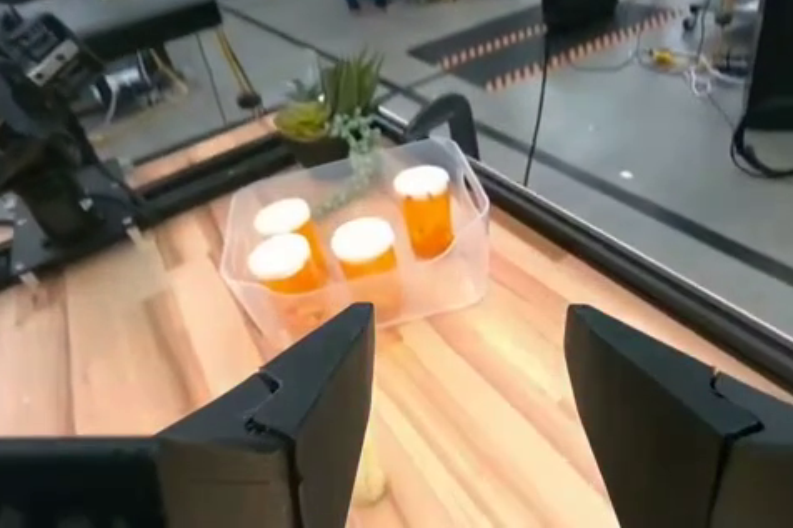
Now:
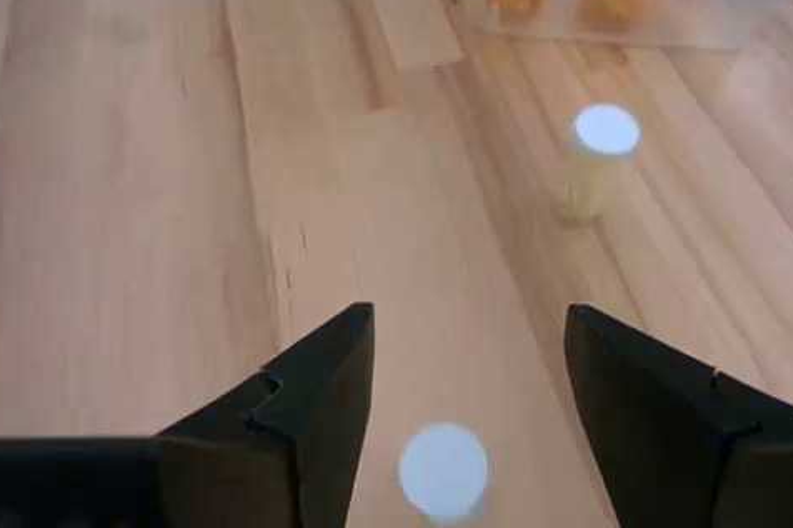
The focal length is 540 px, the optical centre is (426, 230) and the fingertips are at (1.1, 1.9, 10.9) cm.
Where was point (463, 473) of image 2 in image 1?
out of view
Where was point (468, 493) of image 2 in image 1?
out of view
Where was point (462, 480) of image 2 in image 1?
out of view
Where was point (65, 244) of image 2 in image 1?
out of view
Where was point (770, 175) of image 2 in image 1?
[521, 397]
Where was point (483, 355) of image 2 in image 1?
out of view
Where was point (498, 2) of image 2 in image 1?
[287, 326]
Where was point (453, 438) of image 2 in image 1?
out of view
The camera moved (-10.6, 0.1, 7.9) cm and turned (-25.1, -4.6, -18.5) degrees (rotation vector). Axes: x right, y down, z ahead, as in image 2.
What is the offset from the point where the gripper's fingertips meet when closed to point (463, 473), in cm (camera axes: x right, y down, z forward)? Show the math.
Same point in image 1: out of view, so can't triangulate
Estimated depth ≈ 15.9 cm
Right of the camera = (x - centre x) * depth / focal length = (463 - 426) * 15.9 / 540 = 1.1 cm
Down from the camera = (y - centre y) * depth / focal length = (473 - 230) * 15.9 / 540 = 7.2 cm
Offset = (right, down, depth) - fingertips = (1.1, 7.2, 15.9) - (1.1, 1.9, 10.9) = (0.0, 5.3, 5.0) cm
Between the fingers? no
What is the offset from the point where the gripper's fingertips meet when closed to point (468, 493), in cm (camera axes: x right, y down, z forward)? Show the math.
Same point in image 1: out of view, so can't triangulate
Estimated depth ≈ 15.7 cm
Right of the camera = (x - centre x) * depth / focal length = (468 - 426) * 15.7 / 540 = 1.2 cm
Down from the camera = (y - centre y) * depth / focal length = (493 - 230) * 15.7 / 540 = 7.6 cm
Offset = (right, down, depth) - fingertips = (1.2, 7.6, 15.7) - (1.1, 1.9, 10.9) = (0.1, 5.7, 4.8) cm
Between the fingers? no
